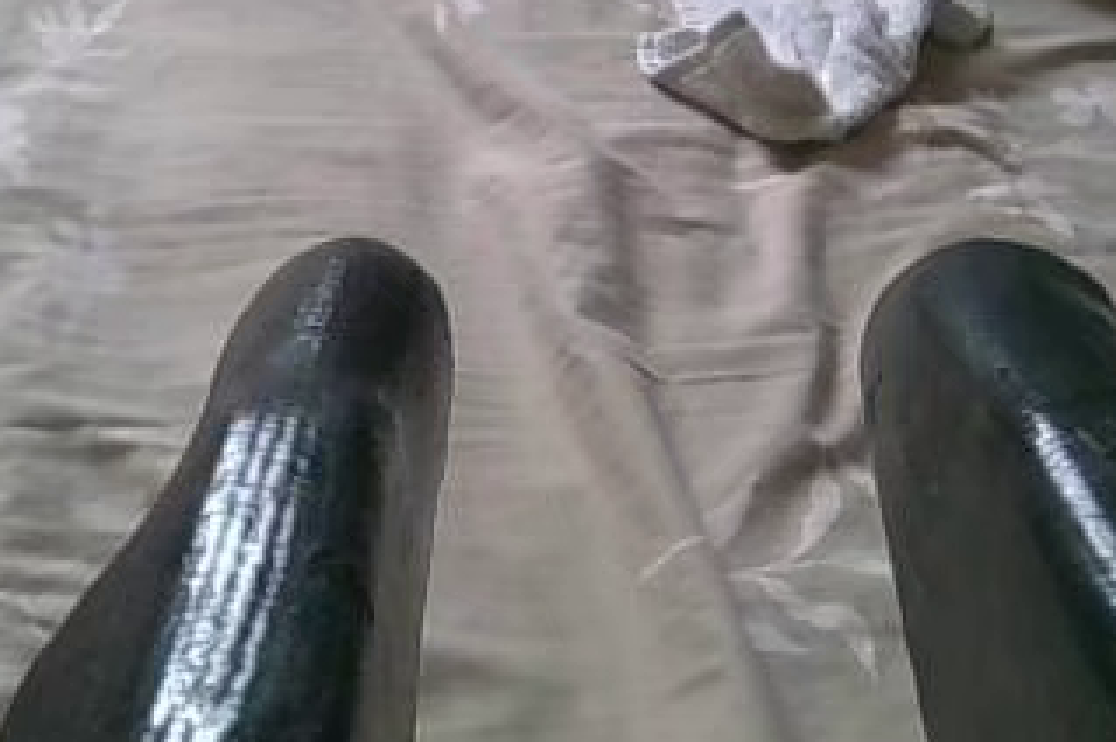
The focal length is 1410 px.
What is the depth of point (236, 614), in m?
0.06
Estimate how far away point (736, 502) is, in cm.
46.7
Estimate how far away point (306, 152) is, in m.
0.58
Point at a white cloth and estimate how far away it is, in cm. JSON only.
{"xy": [792, 43], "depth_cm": 64.0}
